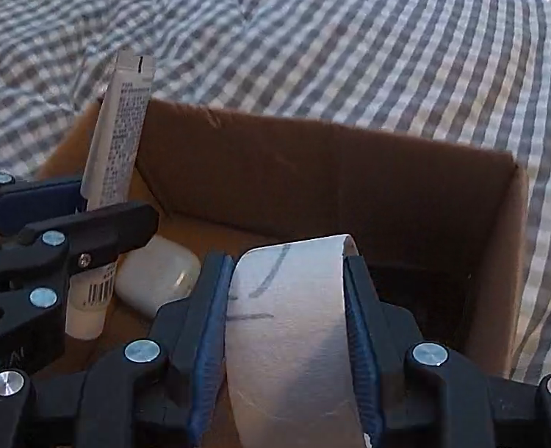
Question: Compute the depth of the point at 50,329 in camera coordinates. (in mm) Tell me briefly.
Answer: Maybe 100 mm.

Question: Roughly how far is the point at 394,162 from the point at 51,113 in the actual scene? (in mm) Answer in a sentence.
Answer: The distance is about 276 mm.

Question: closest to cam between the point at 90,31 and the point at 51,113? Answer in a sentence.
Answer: The point at 51,113 is nearer the lens.

